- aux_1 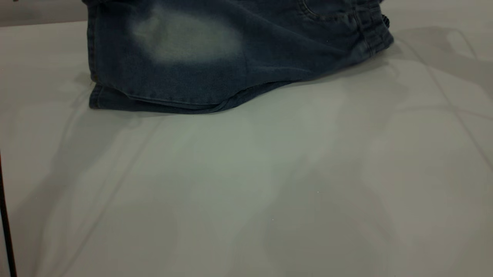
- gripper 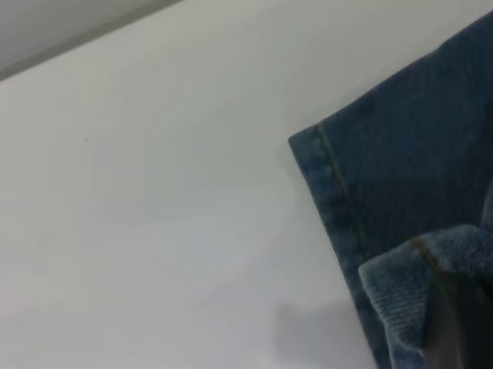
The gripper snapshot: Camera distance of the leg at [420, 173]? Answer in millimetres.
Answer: 265 mm
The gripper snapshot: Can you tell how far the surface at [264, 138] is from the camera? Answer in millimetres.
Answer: 298 mm
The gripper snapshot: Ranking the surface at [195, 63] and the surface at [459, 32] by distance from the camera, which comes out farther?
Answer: the surface at [195, 63]
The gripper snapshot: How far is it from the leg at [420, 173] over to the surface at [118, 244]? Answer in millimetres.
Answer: 168 mm
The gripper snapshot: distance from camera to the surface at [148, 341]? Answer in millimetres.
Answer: 303 mm
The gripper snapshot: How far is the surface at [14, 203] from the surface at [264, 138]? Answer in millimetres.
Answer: 157 mm
